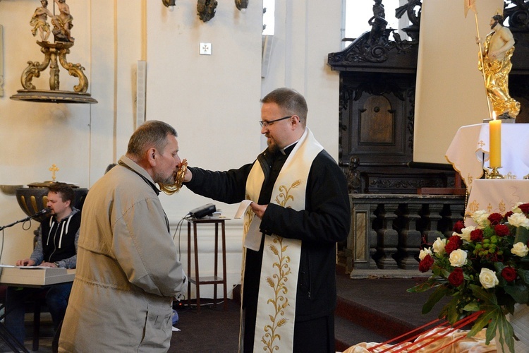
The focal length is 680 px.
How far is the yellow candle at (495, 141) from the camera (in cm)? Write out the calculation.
Edges: (495, 119), (495, 168)
Physical span across the line of sight ~ 29.3 cm
Span in the image = 168 - 119 = 49 px
Distance from the camera = focal length * physical span / span in the image = 680 * 29.3 / 49 = 406.6 cm
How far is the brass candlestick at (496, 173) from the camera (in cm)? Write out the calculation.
Edges: (486, 177), (504, 176)
Physical span across the line of sight ~ 11.2 cm
Span in the image = sqrt((504 - 486)**2 + (177 - 176)**2) = 18 px
Distance from the camera = focal length * physical span / span in the image = 680 * 11.2 / 18 = 423.1 cm
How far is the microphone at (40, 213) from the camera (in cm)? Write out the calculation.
Edges: (32, 218), (50, 208)
Physical span across the line of sight ~ 15.4 cm
Span in the image = sqrt((50 - 32)**2 + (218 - 208)**2) = 21 px
Distance from the camera = focal length * physical span / span in the image = 680 * 15.4 / 21 = 498.7 cm
